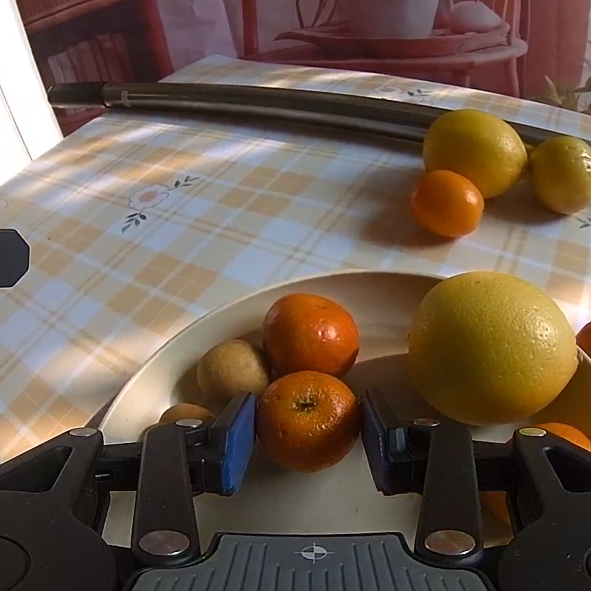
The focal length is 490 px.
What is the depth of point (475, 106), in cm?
38.6
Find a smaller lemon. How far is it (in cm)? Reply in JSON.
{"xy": [563, 165], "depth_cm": 24.2}
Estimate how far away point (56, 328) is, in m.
0.248
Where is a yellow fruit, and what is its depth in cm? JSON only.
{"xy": [491, 344], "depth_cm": 14.7}
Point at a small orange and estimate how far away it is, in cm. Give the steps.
Pixel: (306, 415)
Endpoints: (301, 471), (313, 371)
Size in pixels = √((313 - 301)² + (471 - 371)²) = 101 px
Real size ≈ 2.9 cm
Depth = focal length × real size / size in pixels = 490 × 2.9 / 101 = 14.1 cm
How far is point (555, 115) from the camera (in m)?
0.368
